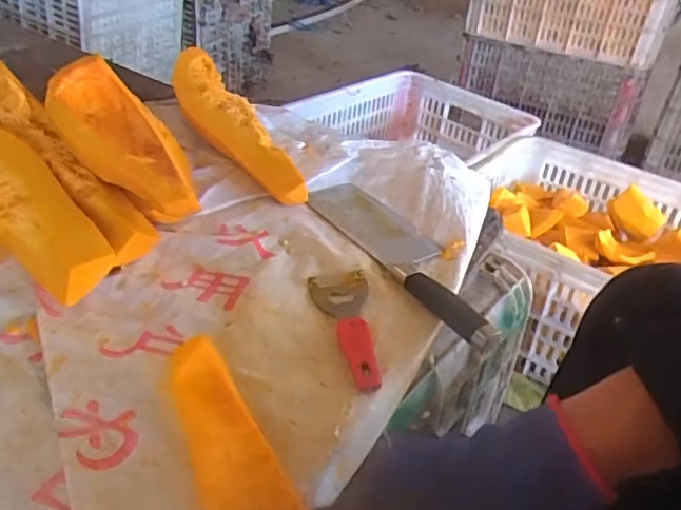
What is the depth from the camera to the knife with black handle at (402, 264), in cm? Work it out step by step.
Opposite edges: (320, 189), (491, 337)
Actual span across the line of sight ≈ 25.4 cm
Span in the image = √((491 − 320)² + (337 − 189)²) = 226 px
Focal length ≈ 610 px
Distance = focal length × actual span ÷ span in the image = 610 × 25.4 ÷ 226 = 68.6 cm
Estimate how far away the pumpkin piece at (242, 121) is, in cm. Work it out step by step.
Opposite edges: (177, 56), (304, 203)
Actual span across the line of sight ≈ 25.3 cm
Span in the image = √((304 − 177)² + (203 − 56)²) = 194 px
Distance = focal length × actual span ÷ span in the image = 610 × 25.3 ÷ 194 = 79.6 cm
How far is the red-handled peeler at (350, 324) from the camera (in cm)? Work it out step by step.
Opposite edges: (344, 273), (362, 392)
Actual span across the line of sight ≈ 11.3 cm
Span in the image = √((362 − 344)² + (392 − 273)²) = 120 px
Distance = focal length × actual span ÷ span in the image = 610 × 11.3 ÷ 120 = 57.4 cm
